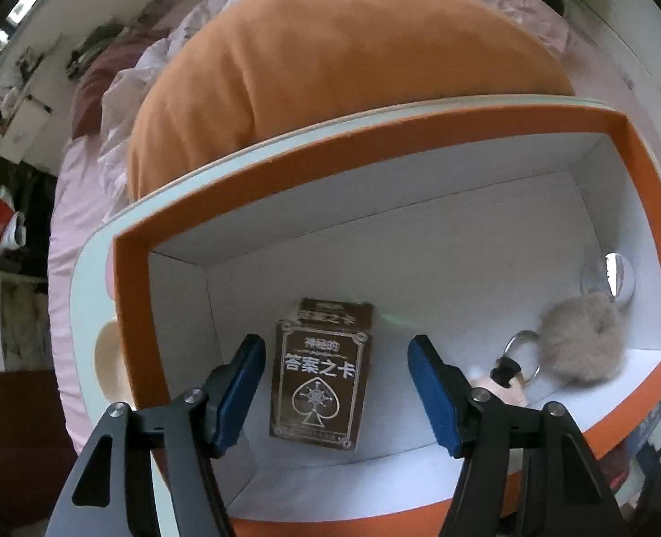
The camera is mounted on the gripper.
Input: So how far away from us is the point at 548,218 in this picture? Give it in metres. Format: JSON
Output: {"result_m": 0.118}
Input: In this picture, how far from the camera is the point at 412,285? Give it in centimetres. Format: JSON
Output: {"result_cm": 12.6}
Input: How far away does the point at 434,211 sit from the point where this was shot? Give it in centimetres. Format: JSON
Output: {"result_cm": 13.0}
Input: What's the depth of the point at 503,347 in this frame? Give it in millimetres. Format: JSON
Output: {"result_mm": 114}
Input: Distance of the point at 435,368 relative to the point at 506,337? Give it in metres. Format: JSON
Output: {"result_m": 0.057}
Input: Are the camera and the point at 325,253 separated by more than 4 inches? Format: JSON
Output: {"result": true}
